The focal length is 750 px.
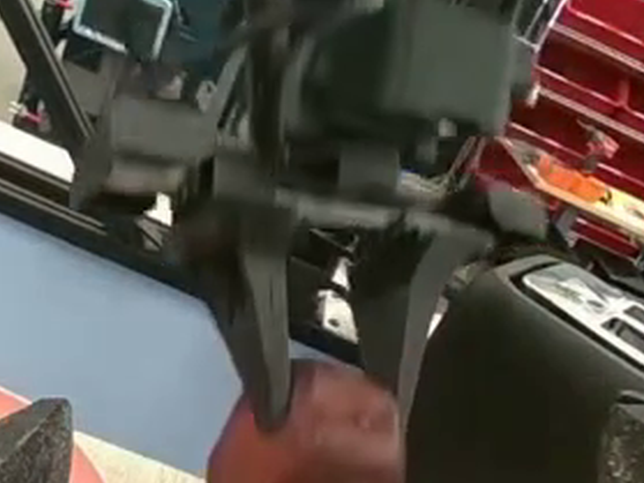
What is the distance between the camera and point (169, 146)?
0.239 meters

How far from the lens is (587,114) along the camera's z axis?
146.23 inches

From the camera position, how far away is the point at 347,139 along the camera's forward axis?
10.71 inches

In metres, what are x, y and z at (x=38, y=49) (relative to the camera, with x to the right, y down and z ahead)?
(-0.205, -0.137, 0.531)

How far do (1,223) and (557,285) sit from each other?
400mm

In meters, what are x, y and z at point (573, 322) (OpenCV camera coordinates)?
(0.112, 0.037, 0.344)

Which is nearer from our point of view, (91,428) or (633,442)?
(633,442)

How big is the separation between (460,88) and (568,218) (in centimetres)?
284.0

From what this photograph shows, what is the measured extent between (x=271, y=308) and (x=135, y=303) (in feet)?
0.997

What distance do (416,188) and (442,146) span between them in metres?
0.033

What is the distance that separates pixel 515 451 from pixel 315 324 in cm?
26.2

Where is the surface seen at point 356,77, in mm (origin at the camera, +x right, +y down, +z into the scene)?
(10, -53, 251)

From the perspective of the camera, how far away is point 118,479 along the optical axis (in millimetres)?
374

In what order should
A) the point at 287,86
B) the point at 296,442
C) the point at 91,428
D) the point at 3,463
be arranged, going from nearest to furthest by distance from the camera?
the point at 3,463
the point at 296,442
the point at 287,86
the point at 91,428

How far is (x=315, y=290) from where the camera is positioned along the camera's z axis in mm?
587

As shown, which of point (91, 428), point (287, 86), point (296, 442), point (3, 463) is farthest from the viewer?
point (91, 428)

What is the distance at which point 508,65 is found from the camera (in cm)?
26.0

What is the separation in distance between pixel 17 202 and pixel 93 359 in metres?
0.179

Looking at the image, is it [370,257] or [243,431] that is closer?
[243,431]

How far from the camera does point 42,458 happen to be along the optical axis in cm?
9.0

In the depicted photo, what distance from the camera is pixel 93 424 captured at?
40.3cm

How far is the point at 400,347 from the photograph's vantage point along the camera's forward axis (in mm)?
284

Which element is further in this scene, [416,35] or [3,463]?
[416,35]
